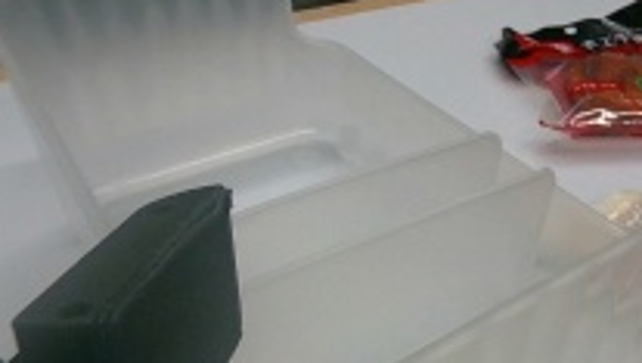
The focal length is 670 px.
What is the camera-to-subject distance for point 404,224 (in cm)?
18.9

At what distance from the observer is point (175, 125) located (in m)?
0.32

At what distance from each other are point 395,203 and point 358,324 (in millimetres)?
41

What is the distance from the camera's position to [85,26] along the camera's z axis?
287 mm

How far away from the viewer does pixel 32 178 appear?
1.117 feet

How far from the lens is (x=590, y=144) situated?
344 millimetres

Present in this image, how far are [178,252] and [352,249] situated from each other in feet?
0.33

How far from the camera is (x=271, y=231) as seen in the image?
0.20 metres

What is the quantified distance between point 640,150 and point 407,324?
0.652ft

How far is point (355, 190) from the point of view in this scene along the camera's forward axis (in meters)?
0.21

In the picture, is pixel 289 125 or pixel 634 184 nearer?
pixel 634 184

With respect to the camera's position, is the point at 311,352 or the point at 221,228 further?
the point at 311,352

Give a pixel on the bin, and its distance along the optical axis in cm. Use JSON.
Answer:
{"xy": [373, 259], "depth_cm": 19.0}

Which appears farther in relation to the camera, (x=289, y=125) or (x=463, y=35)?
(x=463, y=35)

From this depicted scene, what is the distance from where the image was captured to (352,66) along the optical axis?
0.31 metres

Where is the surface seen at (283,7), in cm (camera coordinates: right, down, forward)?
(-1.5, -7.8, 32.1)

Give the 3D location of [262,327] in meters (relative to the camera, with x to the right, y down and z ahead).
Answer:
(-0.015, 0.040, 0.185)

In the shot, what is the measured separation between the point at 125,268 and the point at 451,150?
0.15 metres
